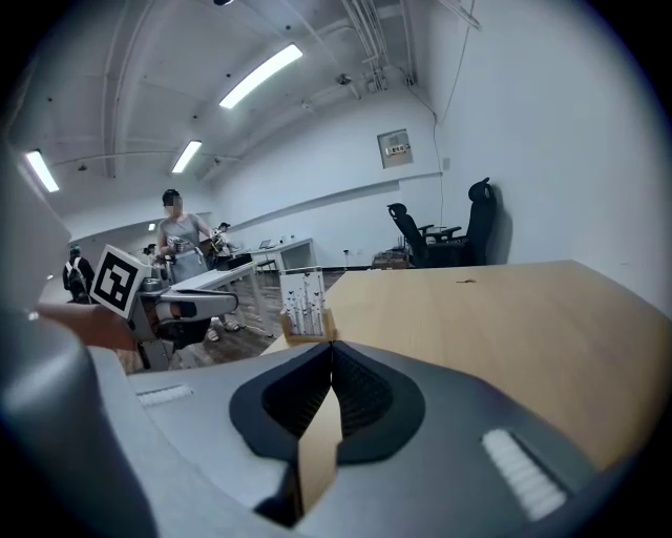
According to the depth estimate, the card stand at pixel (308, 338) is 0.3 m from the camera.
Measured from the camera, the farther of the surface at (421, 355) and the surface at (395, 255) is the surface at (395, 255).
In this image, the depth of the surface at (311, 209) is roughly 2.9 m.
